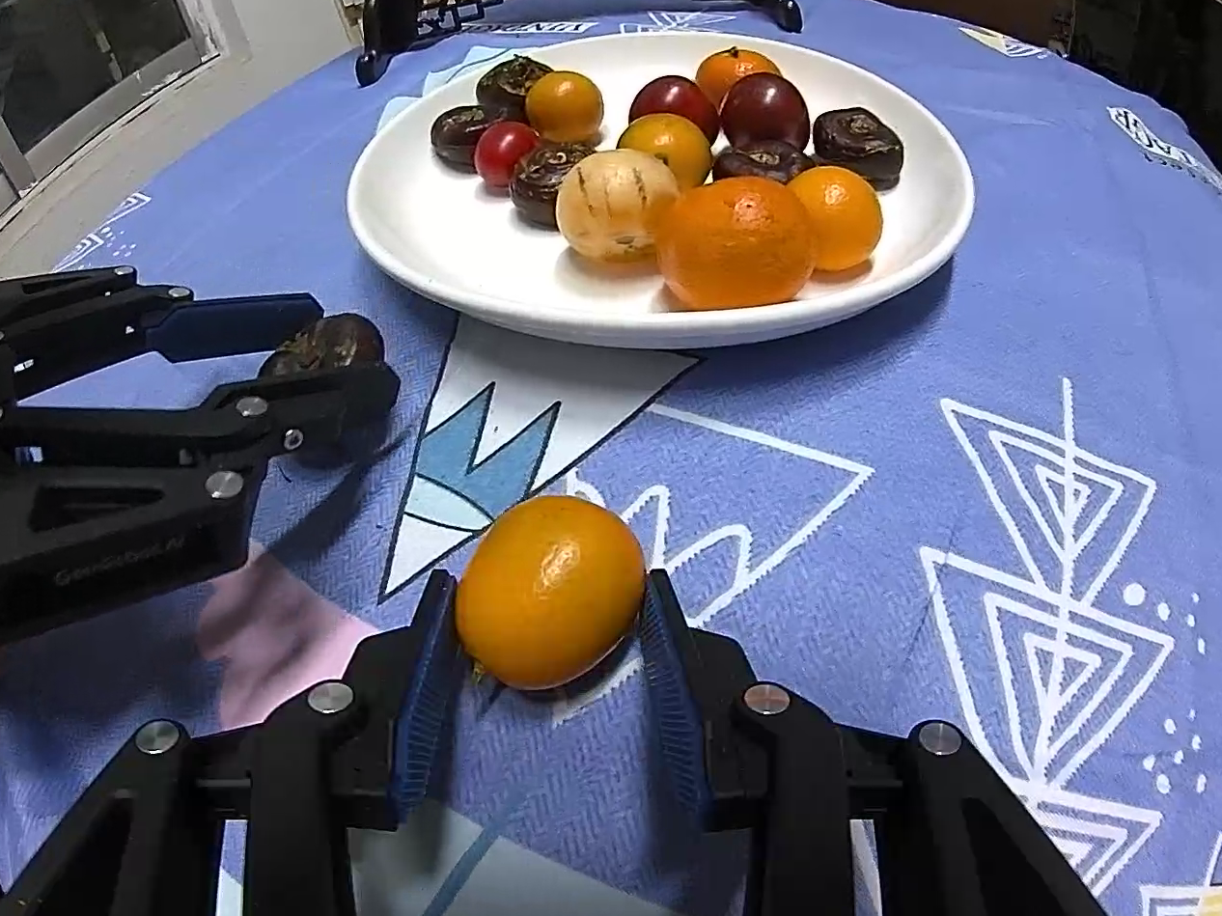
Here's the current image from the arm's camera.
width (the small orange citrus) - 0.033 m
